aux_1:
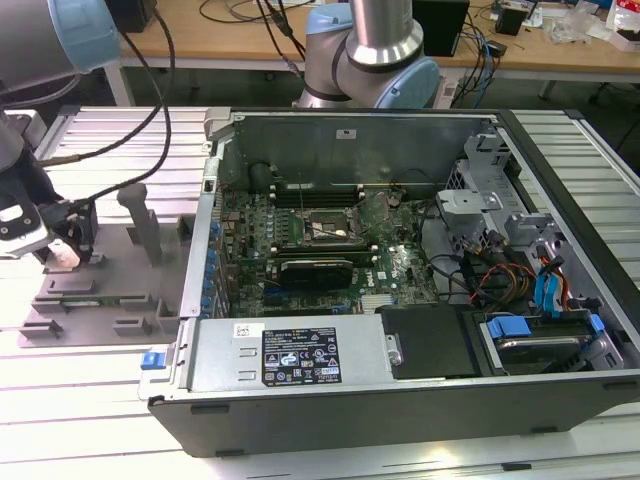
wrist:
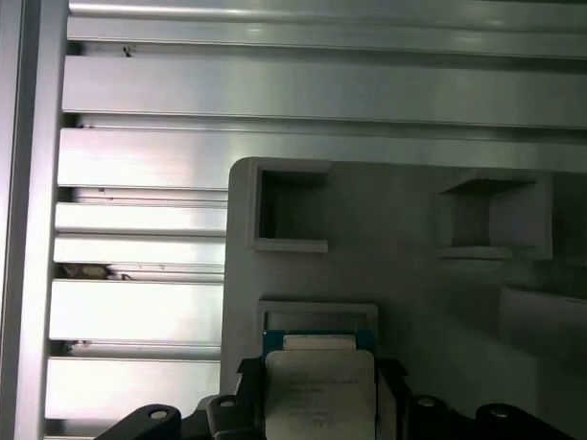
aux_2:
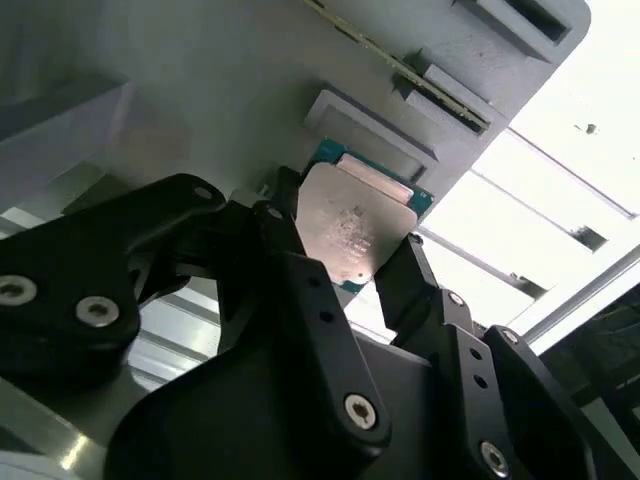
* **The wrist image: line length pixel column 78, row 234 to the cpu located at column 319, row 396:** 14.8cm.
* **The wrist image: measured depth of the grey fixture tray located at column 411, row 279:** 19.1cm.
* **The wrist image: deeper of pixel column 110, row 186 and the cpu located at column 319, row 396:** Pixel column 110, row 186.
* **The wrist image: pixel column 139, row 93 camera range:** 20.3cm.
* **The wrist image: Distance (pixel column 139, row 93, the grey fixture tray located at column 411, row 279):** 17.3cm.
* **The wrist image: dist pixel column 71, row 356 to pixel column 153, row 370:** 4.4cm.
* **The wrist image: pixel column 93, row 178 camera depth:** 19.9cm.
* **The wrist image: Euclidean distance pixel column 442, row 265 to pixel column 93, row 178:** 18.7cm.
